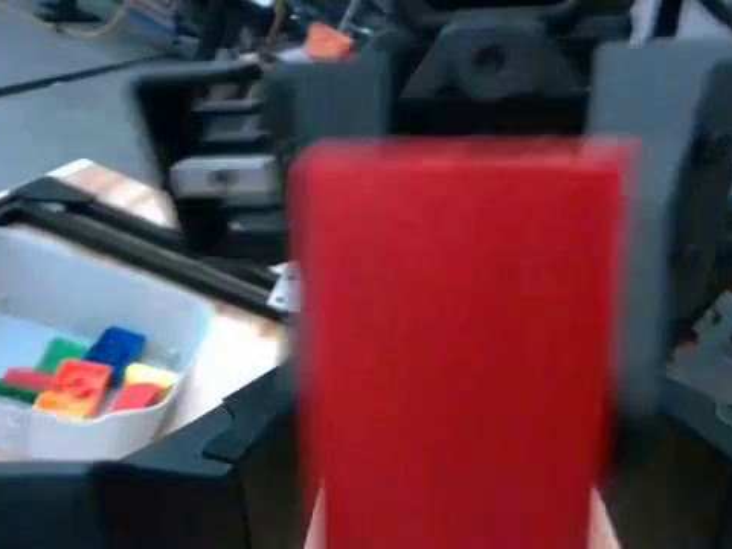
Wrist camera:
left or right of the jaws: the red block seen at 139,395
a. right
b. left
b. left
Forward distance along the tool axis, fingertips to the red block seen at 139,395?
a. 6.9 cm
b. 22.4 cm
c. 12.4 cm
b. 22.4 cm
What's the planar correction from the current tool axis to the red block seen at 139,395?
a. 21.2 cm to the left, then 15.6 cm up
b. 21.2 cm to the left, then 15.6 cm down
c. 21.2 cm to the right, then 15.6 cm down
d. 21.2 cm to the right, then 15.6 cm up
b. 21.2 cm to the left, then 15.6 cm down
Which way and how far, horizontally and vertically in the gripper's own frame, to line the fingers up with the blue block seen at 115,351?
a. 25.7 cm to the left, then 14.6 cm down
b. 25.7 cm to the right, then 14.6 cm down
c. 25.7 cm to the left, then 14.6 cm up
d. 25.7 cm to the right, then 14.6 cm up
a. 25.7 cm to the left, then 14.6 cm down
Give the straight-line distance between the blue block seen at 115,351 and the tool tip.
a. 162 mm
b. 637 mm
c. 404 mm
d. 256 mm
c. 404 mm
